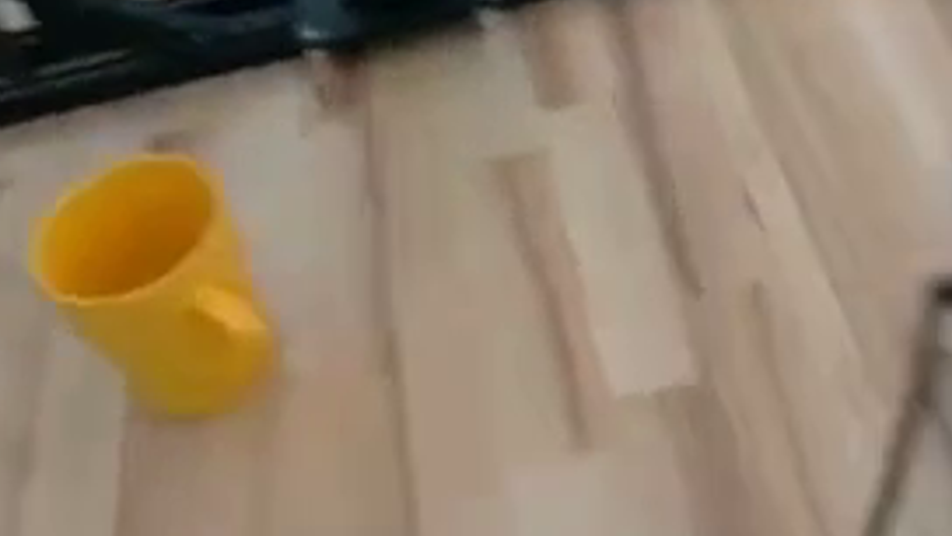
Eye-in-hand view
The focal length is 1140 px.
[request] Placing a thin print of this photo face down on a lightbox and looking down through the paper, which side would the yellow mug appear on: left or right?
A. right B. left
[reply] A
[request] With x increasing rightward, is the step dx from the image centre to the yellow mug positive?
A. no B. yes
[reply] A
